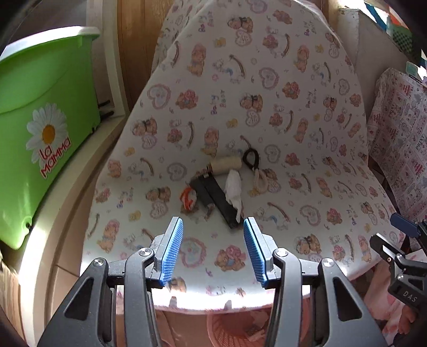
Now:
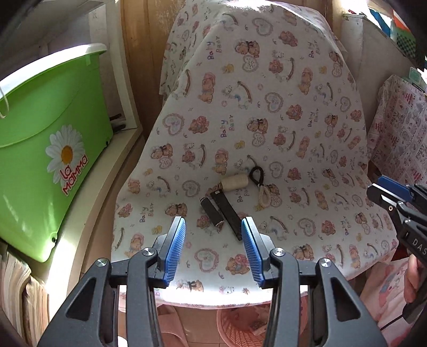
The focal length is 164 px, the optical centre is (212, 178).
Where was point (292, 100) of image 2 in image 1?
[288, 77]
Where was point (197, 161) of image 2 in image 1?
[184, 140]
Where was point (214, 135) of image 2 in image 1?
[203, 112]
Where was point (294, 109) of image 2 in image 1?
[290, 87]
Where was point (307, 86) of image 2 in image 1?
[303, 63]
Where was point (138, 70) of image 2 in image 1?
[130, 59]
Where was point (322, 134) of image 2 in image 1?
[321, 117]
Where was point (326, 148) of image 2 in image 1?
[326, 133]
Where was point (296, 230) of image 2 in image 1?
[298, 219]
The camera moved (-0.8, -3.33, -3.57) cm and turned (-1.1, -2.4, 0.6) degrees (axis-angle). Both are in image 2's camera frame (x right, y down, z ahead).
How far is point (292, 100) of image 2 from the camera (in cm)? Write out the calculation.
Same point in image 1: (288, 77)
Lens distortion: too large to triangulate
Depth ~ 23.2 cm
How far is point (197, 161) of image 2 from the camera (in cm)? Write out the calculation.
Same point in image 1: (184, 140)
Lens distortion: small
Without the rotation = (184, 140) rotated by (1.1, 2.4, -0.6) degrees = (191, 137)
Shift in y = 137 - 161 = -24 px
Pixels from centre = 137 - 178 = -41 px
Depth = (focal length * move down - pixels from centre * move ahead) / shift = (164 * (-3.33) - (-41) * (-3.57)) / (-24) = (-546.12 - 146.37) / (-24) = -692.49 / (-24) = 28.9 cm
